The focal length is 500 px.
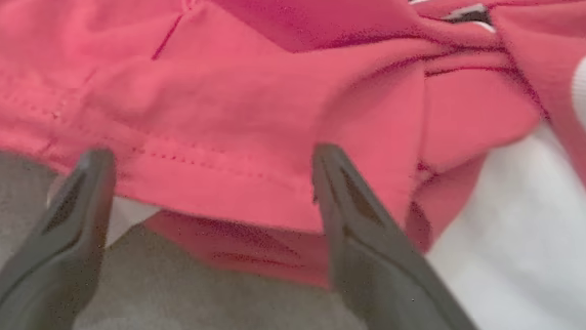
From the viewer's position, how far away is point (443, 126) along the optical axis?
149 millimetres

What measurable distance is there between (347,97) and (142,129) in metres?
0.06

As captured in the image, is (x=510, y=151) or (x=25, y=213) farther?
(x=510, y=151)

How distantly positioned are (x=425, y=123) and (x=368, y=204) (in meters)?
0.06

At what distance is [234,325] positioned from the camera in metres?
0.14

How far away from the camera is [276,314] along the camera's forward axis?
0.15 meters

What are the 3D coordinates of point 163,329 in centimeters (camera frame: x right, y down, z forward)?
(-3.5, 4.4, 13.3)

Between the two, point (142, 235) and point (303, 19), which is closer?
point (142, 235)

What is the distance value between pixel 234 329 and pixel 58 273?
7.7 cm

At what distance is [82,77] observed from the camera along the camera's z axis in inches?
4.71

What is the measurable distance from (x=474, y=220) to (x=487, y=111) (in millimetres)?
33

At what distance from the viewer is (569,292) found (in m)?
0.15

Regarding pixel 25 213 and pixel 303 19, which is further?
pixel 303 19

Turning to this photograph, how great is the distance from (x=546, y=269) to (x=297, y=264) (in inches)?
2.78

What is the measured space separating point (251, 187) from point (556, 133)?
0.318ft

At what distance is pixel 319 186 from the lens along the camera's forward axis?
102 mm

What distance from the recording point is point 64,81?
4.47 inches

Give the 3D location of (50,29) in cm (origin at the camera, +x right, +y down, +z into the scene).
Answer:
(-7.0, -3.9, 13.4)

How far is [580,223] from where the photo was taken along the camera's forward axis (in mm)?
156

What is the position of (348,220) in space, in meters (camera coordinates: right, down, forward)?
(0.009, 0.009, 0.089)

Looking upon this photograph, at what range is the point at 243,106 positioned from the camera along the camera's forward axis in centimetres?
12.3
